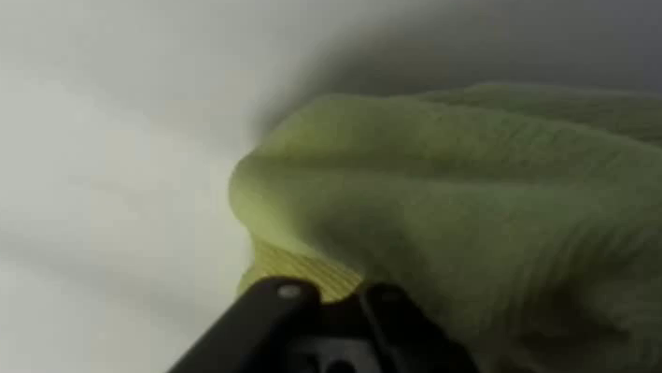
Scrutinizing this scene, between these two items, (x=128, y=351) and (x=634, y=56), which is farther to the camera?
(x=128, y=351)

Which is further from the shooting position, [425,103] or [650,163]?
[425,103]

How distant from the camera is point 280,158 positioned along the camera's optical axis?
6.36 inches

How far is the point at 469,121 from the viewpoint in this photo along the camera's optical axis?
0.450 feet

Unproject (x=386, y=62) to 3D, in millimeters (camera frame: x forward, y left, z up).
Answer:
(184, -15, 34)

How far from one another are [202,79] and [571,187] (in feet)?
0.363

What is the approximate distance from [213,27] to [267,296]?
89mm

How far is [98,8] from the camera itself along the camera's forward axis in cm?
18.3

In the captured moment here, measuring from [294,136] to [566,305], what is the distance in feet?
0.234

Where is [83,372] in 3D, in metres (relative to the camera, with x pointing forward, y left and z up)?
(0.238, 0.085, -0.064)

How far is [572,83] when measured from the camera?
18.3cm

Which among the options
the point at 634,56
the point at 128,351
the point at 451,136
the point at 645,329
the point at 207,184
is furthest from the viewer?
the point at 128,351

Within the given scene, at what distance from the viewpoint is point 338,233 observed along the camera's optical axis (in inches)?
5.38

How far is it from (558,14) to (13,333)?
198 mm

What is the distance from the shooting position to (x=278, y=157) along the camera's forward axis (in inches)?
6.38

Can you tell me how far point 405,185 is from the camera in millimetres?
133

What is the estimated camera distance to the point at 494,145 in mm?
131

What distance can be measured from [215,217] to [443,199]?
0.102 metres

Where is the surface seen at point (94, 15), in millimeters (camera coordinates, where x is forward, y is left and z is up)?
(184, 63, 46)

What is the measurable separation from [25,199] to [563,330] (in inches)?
6.41

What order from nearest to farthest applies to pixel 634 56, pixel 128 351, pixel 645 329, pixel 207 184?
pixel 645 329 → pixel 634 56 → pixel 207 184 → pixel 128 351

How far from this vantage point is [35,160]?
0.668 feet
